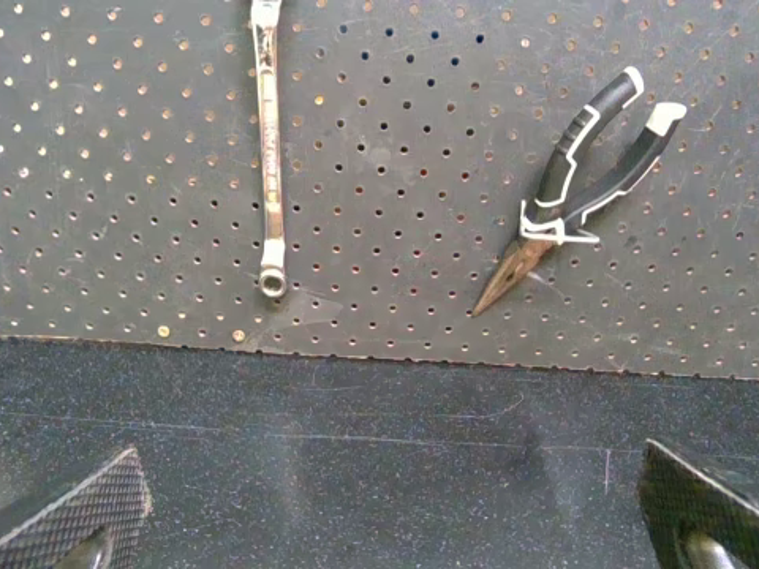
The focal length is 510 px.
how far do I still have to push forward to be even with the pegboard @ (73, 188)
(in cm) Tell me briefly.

Around 22.8 cm to go.

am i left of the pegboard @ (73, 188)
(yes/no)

no

